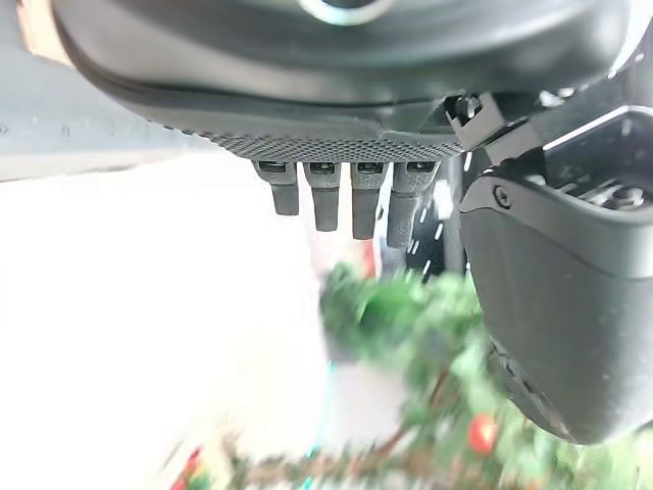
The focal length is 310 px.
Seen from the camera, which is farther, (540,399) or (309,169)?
(309,169)

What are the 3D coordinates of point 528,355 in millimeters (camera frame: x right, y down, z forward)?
(44, 24, 73)

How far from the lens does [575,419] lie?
0.229 feet

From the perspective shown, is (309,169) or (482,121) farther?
(309,169)

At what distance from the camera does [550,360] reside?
0.221ft

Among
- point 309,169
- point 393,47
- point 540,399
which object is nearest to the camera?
point 393,47

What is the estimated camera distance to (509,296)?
7.1cm

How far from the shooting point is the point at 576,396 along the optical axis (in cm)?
6.6

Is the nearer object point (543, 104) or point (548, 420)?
point (543, 104)

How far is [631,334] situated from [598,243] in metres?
0.019

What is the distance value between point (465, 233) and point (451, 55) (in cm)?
4.2

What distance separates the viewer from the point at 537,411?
83mm

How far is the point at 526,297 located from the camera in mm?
65

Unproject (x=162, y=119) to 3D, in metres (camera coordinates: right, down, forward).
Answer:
(-0.034, -0.026, 0.059)

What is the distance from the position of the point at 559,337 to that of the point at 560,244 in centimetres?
2.2

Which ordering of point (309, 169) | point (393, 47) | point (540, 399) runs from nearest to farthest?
point (393, 47)
point (540, 399)
point (309, 169)

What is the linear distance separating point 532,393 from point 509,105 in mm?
70

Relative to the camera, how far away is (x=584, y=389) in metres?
0.063

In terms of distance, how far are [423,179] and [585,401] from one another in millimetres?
89

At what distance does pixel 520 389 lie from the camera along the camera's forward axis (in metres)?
0.086

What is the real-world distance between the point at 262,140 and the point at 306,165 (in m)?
0.049

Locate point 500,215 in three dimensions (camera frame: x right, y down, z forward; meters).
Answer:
(0.032, -0.008, 0.062)

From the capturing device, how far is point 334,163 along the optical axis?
0.346 feet
